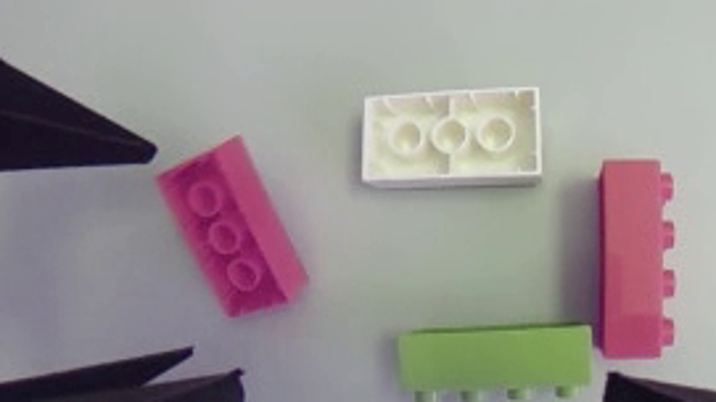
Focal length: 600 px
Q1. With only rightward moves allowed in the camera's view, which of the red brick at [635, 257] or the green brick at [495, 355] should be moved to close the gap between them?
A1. the green brick

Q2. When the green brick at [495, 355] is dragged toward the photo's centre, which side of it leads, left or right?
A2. left

